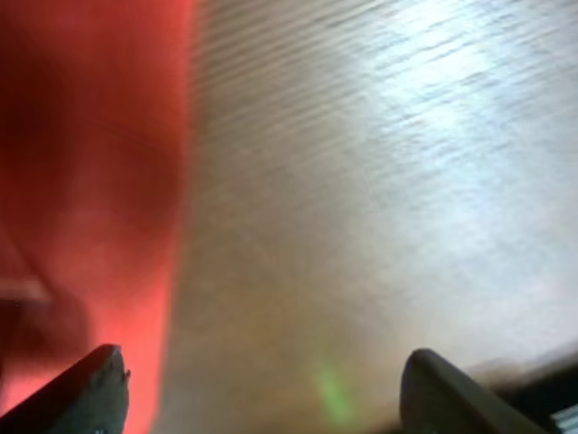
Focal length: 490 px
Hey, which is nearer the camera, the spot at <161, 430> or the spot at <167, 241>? the spot at <167, 241>
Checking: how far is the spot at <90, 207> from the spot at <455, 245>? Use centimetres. 11.6 cm
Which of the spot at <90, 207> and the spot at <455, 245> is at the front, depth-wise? the spot at <90, 207>
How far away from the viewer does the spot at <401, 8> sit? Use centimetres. 10.4 cm
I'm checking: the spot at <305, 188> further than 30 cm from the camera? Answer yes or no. no
